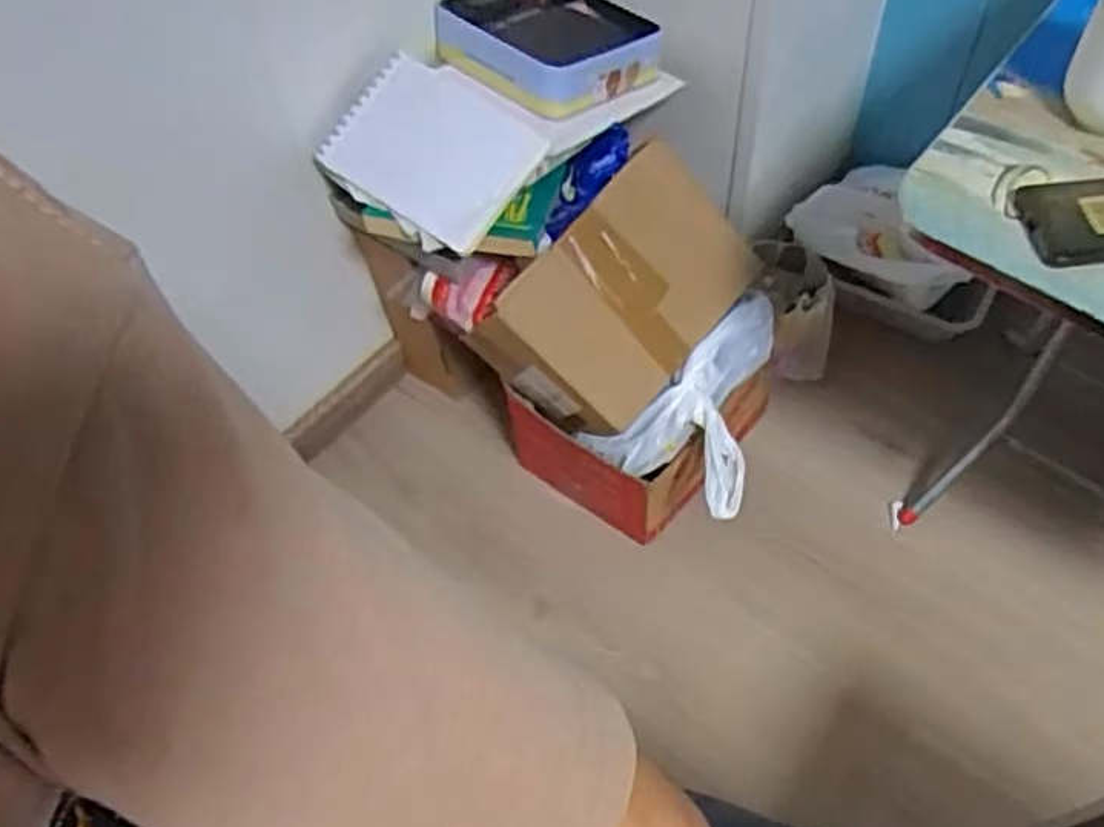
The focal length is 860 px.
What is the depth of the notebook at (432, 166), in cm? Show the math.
Opposite edges: (361, 95), (505, 207)
Physical size ≈ 17.4 cm
Apparent size = √((505 - 361)² + (207 - 95)²) = 182 px
Distance = focal length × physical size / apparent size = 860 × 17.4 / 182 = 82.2 cm
